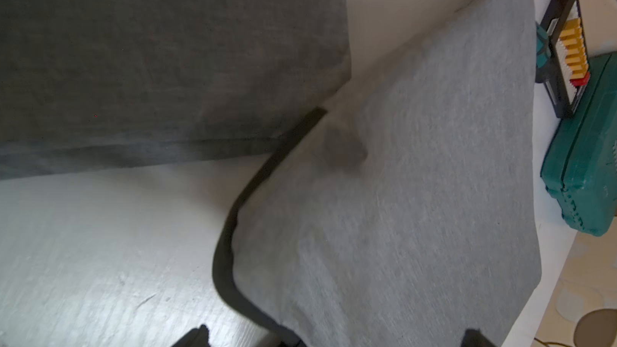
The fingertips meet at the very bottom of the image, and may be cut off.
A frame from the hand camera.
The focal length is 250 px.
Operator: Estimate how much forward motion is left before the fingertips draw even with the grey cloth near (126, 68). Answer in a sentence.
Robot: The along-axis distance from the fingertips to the grey cloth near (126, 68) works out to 1.3 inches.
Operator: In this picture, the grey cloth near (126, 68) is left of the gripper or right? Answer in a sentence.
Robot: With the gripper as reference, the grey cloth near (126, 68) sits to the left.
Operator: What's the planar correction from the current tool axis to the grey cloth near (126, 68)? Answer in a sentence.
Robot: The alignment correction needed for the grey cloth near (126, 68) in the gripper frame is 2.7 inches to the left and 3.4 inches up.
